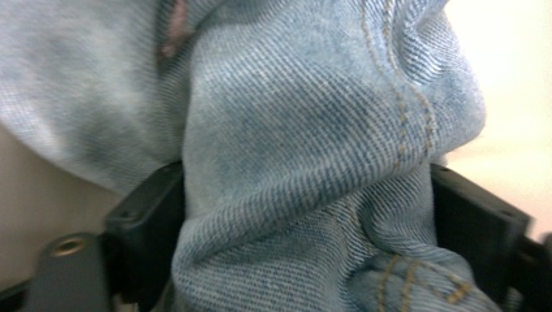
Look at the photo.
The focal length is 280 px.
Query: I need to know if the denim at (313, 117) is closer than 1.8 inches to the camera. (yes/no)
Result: No.
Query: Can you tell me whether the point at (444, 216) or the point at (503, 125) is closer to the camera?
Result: The point at (444, 216).
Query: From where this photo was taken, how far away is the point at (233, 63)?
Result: 2.6 inches.
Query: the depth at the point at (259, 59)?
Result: 2.5 inches.
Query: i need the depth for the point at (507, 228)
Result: 2.5 inches.
